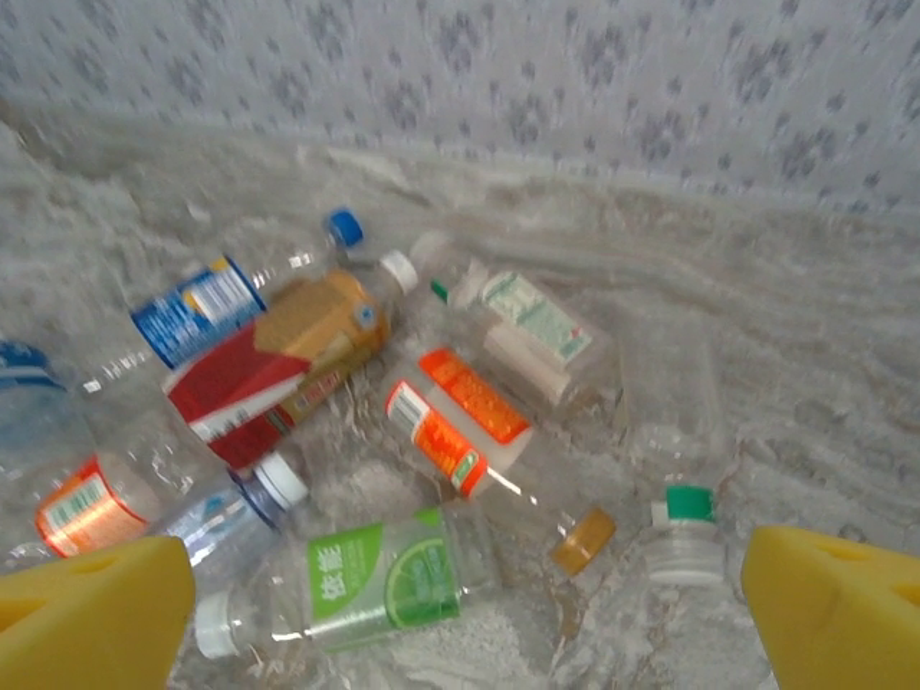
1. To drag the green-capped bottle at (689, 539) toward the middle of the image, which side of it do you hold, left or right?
left
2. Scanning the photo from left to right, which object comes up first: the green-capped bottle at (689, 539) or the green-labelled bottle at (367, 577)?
the green-labelled bottle
